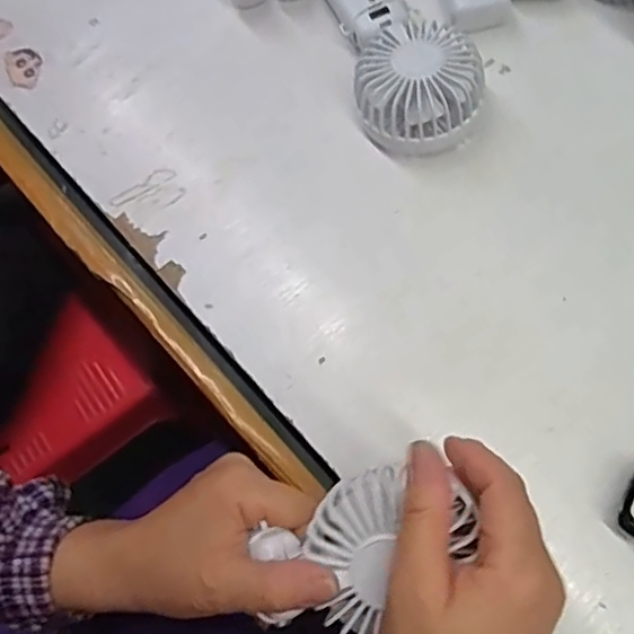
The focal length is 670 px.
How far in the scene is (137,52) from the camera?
533 millimetres

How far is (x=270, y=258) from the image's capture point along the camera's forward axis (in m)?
0.454

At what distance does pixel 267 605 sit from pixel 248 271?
223 millimetres

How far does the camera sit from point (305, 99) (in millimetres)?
495

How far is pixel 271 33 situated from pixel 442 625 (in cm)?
44.2

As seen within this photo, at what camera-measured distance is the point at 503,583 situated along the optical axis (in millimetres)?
251

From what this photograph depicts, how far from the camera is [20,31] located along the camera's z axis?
1.826ft

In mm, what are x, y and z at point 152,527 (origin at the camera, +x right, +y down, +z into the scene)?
(-80, 104, 340)

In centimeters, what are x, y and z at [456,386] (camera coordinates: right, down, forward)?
(8.5, 4.2, 40.1)

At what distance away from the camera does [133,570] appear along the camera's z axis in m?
0.333

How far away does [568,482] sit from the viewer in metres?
0.371

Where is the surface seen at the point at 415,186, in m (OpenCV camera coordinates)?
(0.068, -0.089, 0.456)

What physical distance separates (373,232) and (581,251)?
0.137 m

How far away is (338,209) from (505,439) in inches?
7.47

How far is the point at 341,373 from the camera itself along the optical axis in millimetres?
418

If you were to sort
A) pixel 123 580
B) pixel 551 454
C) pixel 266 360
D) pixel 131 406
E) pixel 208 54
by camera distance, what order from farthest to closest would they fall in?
pixel 131 406 > pixel 208 54 > pixel 266 360 > pixel 551 454 > pixel 123 580

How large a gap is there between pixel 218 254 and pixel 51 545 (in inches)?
8.01

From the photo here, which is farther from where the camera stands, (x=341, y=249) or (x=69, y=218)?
(x=69, y=218)

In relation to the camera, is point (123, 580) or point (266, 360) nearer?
point (123, 580)

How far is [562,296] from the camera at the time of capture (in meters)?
0.412

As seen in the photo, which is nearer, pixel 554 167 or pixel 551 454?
pixel 551 454

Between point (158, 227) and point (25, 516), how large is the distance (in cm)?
20.3

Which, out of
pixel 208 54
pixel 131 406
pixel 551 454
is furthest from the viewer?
pixel 131 406
